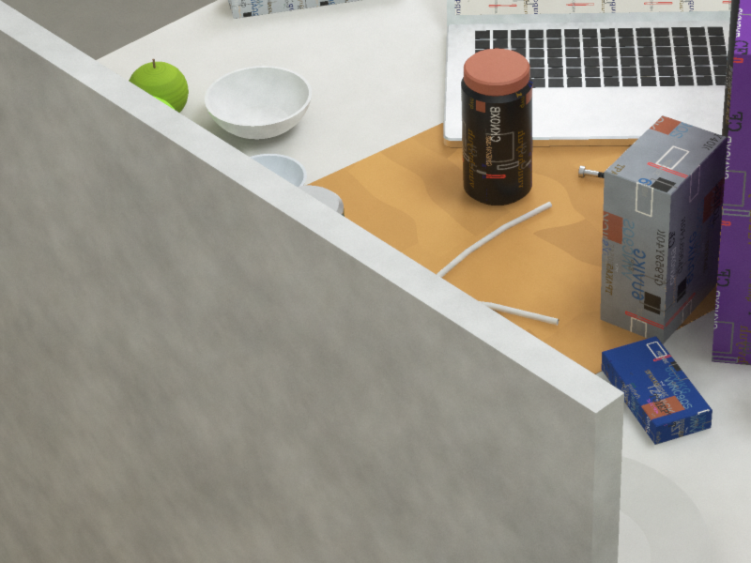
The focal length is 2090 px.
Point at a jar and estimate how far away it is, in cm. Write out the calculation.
Location: (497, 127)
Endpoints: (496, 49), (496, 205)
Span in the image = 205 - 49 = 156 px
Physical span ~ 15.1 cm
Distance from the camera = focal length * physical span / span in the image = 2090 * 15.1 / 156 = 202.3 cm
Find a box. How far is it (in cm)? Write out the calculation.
Location: (656, 390)
Endpoints: (630, 408), (682, 371)
Span in the image = sqrt((682 - 630)**2 + (408 - 371)**2) = 64 px
Physical span ~ 5.7 cm
Distance from the camera = focal length * physical span / span in the image = 2090 * 5.7 / 64 = 186.1 cm
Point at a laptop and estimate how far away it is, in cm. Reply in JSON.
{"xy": [598, 64], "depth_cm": 218.1}
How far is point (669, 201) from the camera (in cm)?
175.0
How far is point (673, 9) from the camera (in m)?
2.24
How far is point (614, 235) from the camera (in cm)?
181.1
